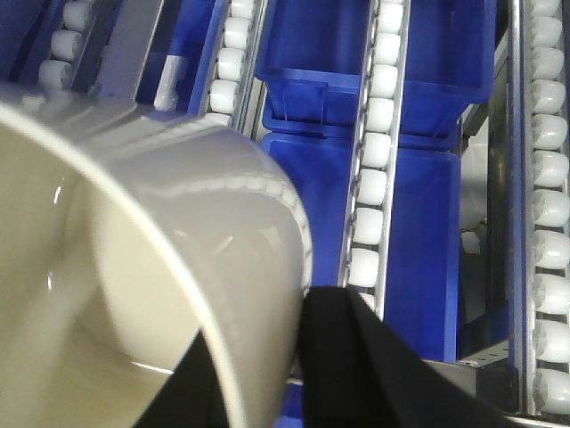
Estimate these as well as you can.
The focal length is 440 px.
(1) Measure how far the white roller lanes at 374,160 and the spot at 324,383 are from each other. Tell me briefly.
Solution: ~315 mm
(2) How far off is the spot at 137,26 from whoever took this picture? Tell me briefly.
Solution: Close to 387 mm.
(3) Tell me the distance from the viewpoint to the white roller lanes at 374,160. Tell me briefly.
Solution: About 383 mm.
(4) What is the distance between the camera and the spot at 48,299? Tell me briefly.
Solution: The spot at 48,299 sits about 157 mm away.
(5) I want to know how far the spot at 520,20 is from the camera. Tell me briefly.
Solution: 435 mm from the camera.
(6) So how far away from us is the spot at 458,389 in this picture? Tell me briefly.
Solution: Maybe 74 mm.
(7) How far into the scene is the spot at 370,314, counting from the camera? Tell me briefly.
Solution: Its depth is about 100 mm.
